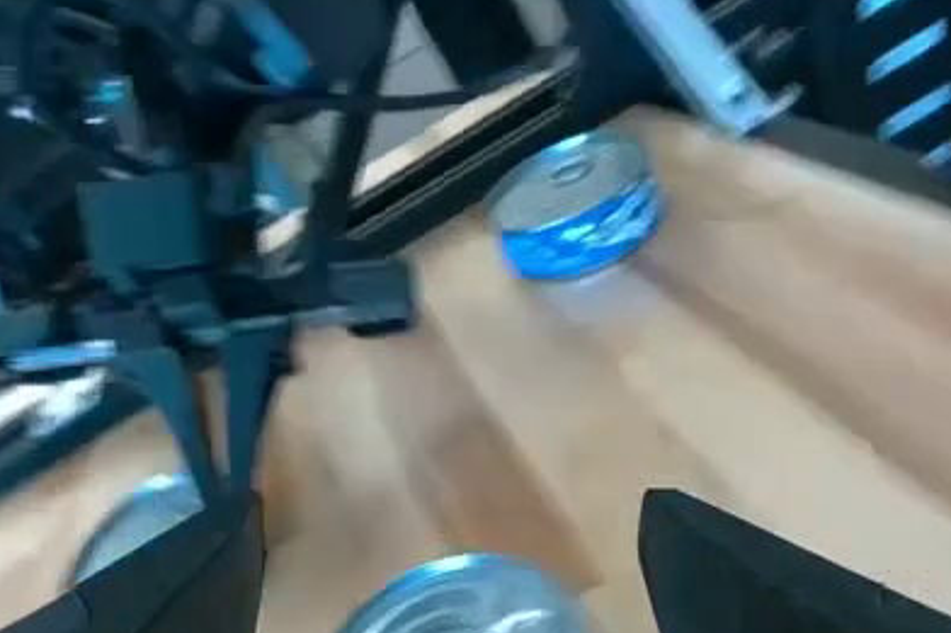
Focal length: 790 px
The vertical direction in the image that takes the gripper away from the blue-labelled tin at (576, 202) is down.
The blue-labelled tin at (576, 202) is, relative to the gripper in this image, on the right.
